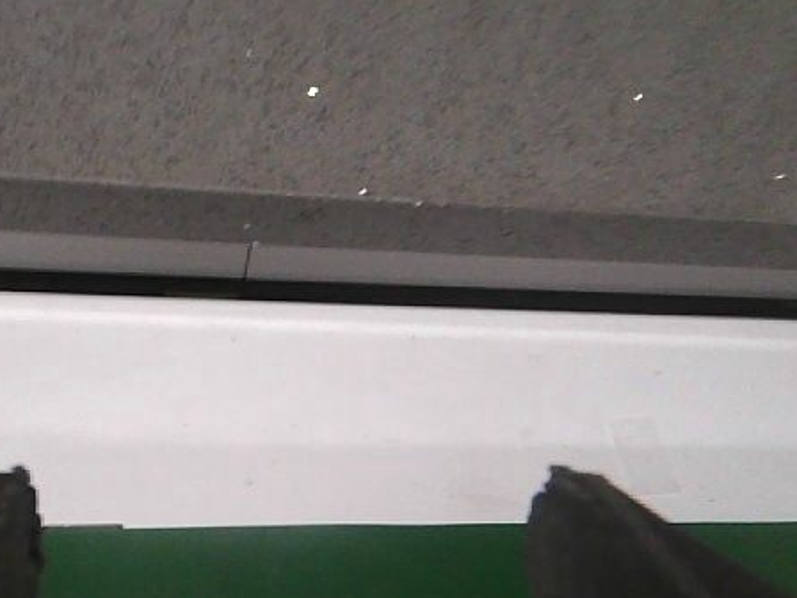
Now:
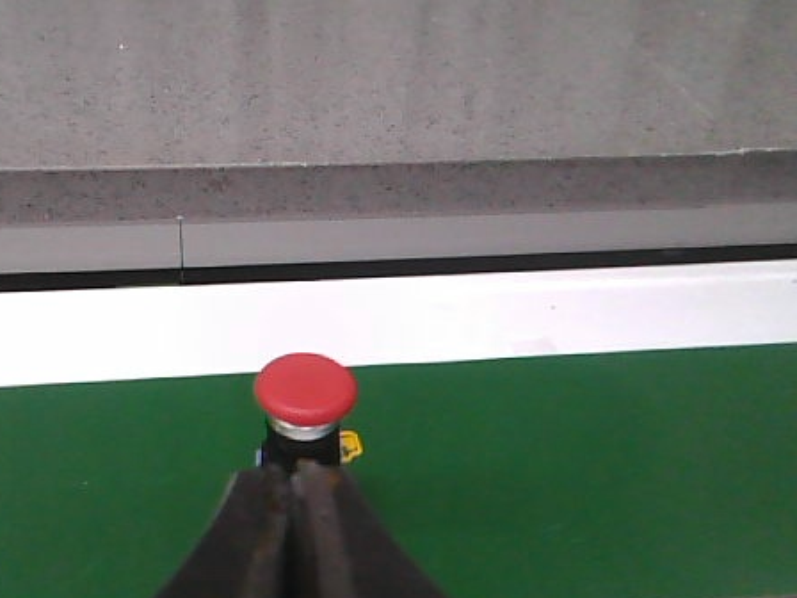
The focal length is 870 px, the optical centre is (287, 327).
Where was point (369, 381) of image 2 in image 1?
[485, 541]
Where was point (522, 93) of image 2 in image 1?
[673, 102]
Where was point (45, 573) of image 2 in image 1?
out of view
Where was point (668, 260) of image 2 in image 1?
[789, 313]
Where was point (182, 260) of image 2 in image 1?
[246, 272]
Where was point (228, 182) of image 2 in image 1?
[322, 214]
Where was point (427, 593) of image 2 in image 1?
on the gripper
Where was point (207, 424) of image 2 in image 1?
[300, 596]
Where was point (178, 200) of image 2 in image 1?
[259, 226]
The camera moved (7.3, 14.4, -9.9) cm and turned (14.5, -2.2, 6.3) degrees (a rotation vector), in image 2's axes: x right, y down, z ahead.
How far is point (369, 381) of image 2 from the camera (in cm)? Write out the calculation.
Match in image 1: (485, 541)
Lens distortion: small
Corrected for the turn = (485, 541) rotated by (-14.5, 2.2, -6.3) degrees = (580, 770)
Parallax in y = 770 - 381 = 389 px
Pixels from centre = 770 - 327 = 443 px
Depth = (focal length * move down - pixels from centre * move ahead) / parallax = (870 * 14.4 - 443 * (-9.9)) / 389 = (12528 - (-4385.7)) / 389 = 16913.7 / 389 = 43.5 cm
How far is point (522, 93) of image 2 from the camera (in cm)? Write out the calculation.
Match in image 1: (673, 102)
Lens distortion: small
Corrected for the turn = (673, 102) rotated by (-14.5, 2.2, -6.3) degrees = (683, 283)
Parallax in y = 283 - 93 = 190 px
Pixels from centre = 283 - 327 = -44 px
Depth = (focal length * move down - pixels from centre * move ahead) / parallax = (870 * 14.4 - (-44) * (-9.9)) / 190 = (12528 - 435.6) / 190 = 12092.4 / 190 = 63.6 cm
